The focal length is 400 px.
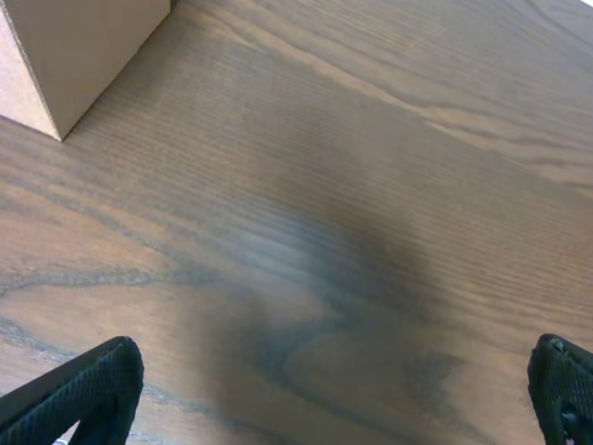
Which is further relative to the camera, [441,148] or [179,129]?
[441,148]

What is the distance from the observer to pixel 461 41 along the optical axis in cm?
38.9

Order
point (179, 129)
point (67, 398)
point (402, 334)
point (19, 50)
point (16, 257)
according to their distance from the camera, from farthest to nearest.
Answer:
1. point (179, 129)
2. point (402, 334)
3. point (16, 257)
4. point (19, 50)
5. point (67, 398)

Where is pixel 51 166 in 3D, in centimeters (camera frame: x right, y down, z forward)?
(-13.6, -3.1, 23.4)

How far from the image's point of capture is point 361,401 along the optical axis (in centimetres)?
22.1

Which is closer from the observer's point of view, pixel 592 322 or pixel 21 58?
pixel 21 58

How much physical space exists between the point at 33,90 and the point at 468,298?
0.278 meters

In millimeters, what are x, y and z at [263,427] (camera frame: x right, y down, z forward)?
(-16, 103, 204)

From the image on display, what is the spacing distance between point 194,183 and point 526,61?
37.8 centimetres

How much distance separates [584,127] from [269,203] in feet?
1.145

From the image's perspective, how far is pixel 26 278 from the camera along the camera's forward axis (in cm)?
20.8

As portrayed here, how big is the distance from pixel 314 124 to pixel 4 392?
0.757ft

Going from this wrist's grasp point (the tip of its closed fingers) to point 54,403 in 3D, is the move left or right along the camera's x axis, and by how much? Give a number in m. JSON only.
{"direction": "left", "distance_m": 0.051}

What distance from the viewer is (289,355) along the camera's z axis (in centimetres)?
22.2

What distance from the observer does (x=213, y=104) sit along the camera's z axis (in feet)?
0.917

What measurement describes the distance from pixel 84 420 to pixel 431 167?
0.279 metres

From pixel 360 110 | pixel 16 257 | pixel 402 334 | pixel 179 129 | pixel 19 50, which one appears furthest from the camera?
pixel 360 110

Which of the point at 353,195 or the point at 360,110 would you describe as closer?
the point at 353,195

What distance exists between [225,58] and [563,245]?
0.305 metres

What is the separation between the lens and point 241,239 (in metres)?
0.244

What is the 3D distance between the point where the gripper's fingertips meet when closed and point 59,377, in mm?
55

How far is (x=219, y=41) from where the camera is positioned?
0.305m

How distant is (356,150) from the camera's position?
0.967 ft

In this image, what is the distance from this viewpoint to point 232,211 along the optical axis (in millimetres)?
250

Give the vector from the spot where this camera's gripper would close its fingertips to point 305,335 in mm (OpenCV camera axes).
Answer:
(-2, 30, 134)

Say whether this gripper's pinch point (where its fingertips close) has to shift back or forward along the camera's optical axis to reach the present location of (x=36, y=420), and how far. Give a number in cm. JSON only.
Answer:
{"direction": "back", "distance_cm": 2.3}

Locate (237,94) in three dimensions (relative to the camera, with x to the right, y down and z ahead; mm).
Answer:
(-41, -91, 288)
